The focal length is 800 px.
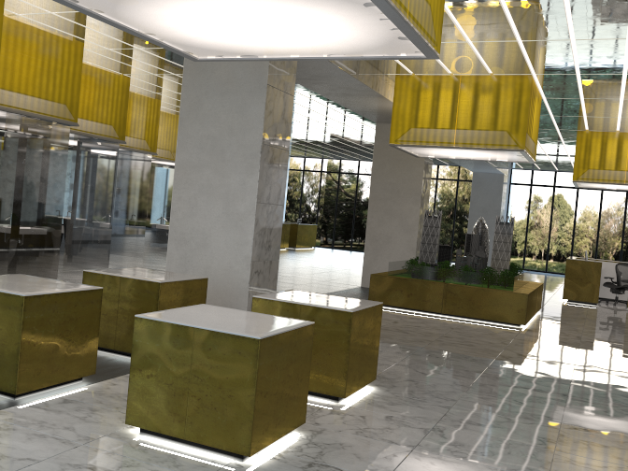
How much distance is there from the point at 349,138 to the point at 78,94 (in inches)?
855

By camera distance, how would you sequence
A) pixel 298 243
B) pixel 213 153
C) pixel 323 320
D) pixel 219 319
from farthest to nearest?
pixel 298 243 > pixel 213 153 > pixel 323 320 > pixel 219 319

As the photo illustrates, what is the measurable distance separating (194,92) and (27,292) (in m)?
6.77

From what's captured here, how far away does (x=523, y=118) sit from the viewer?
65.9ft

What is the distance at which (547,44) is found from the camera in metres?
16.7

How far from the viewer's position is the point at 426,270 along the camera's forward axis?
21.4 metres

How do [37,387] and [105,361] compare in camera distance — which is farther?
[105,361]

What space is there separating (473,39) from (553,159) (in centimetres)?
2718

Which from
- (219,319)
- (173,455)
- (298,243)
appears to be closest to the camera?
(173,455)

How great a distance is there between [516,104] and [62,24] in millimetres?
10666

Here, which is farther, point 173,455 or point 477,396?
point 477,396

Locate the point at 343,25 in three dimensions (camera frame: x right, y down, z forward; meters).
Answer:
(0.28, -2.07, 8.11)

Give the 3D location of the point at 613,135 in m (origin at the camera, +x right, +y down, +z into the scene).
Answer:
(9.75, -3.42, 29.87)

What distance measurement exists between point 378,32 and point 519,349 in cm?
999

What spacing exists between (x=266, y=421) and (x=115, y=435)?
144cm

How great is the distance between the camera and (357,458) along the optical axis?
7936 millimetres

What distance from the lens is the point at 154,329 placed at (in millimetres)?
7402

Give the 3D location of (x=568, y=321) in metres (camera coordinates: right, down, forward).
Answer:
(6.57, 2.26, 23.69)

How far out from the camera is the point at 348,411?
32.0 ft

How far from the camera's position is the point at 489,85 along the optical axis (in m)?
20.3

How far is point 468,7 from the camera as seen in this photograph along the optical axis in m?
14.1

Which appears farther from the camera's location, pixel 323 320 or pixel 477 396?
pixel 477 396

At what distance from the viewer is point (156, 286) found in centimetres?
1075
